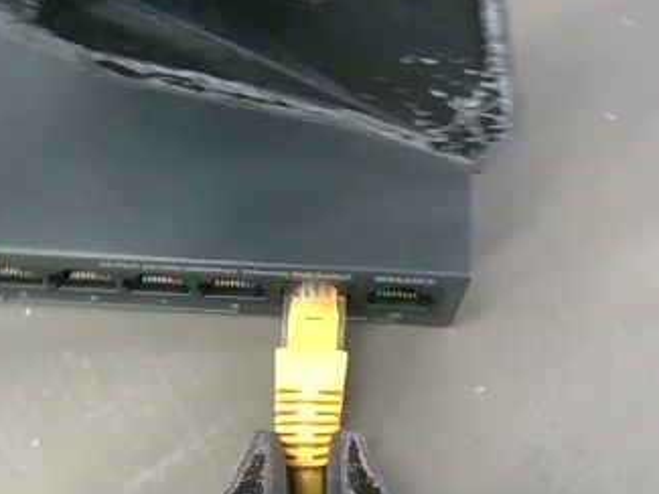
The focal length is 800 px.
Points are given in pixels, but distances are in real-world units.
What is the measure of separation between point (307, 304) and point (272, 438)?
0.086 ft

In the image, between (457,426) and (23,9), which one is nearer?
(23,9)

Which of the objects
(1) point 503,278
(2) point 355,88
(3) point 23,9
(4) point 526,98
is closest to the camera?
(3) point 23,9

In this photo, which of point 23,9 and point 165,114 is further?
point 165,114

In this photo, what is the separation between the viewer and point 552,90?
0.19 m

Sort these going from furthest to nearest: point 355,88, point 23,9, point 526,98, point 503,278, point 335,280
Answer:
1. point 526,98
2. point 503,278
3. point 335,280
4. point 355,88
5. point 23,9

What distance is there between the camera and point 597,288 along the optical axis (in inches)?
6.68

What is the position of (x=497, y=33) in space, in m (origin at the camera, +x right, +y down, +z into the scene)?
(0.025, -0.032, 0.124)

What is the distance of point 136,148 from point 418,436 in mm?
78

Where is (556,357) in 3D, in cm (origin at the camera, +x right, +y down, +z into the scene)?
(4.7, 2.3, 16.2)

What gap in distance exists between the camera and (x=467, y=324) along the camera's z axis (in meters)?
0.17

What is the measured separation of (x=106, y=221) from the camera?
150 mm

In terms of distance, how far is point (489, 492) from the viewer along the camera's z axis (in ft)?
0.49

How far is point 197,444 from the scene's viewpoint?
15.5 centimetres

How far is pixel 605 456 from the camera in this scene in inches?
6.01

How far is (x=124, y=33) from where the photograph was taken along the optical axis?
10.2 centimetres

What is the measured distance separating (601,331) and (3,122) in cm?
12.8

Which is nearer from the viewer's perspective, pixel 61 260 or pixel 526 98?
pixel 61 260

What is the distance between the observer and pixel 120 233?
0.15 metres

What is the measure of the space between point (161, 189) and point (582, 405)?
0.09m

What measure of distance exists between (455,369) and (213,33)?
0.08 meters

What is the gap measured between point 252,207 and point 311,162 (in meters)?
0.01

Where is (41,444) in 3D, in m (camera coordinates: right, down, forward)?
(-0.058, 0.039, 0.155)
